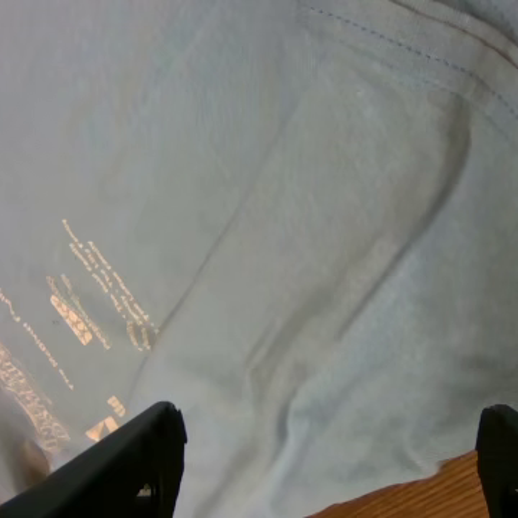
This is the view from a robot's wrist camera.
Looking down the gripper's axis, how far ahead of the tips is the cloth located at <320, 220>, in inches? 4.5 in
